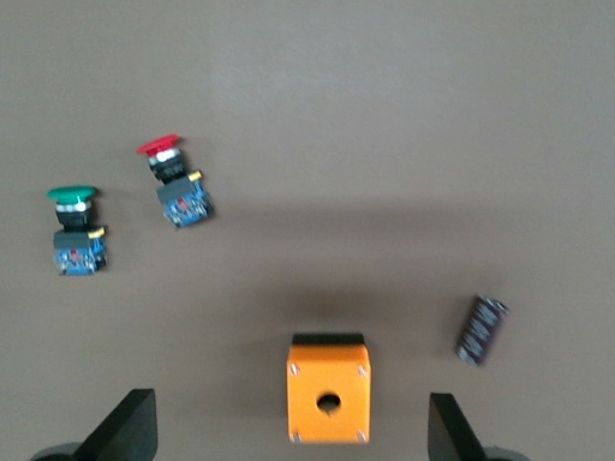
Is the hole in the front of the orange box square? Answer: No, the hole in the orange box is round.
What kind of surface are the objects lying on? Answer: They are lying on a plain, smooth grey-brown surface.
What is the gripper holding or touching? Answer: Nothing
From the green button @ (75,232), how far is the orange box @ (327,388) in inches? Digits only. Answer: 10.4
Quick one: depth of the red button @ (177,183) in inches? Digits only. Answer: 16.1
So how far away from us is the green button @ (75,232) in this picture in inches? Digits only. Answer: 16.6
How far into the scene is the orange box @ (327,388), counting from the camera in inches? Digits only. Answer: 16.0
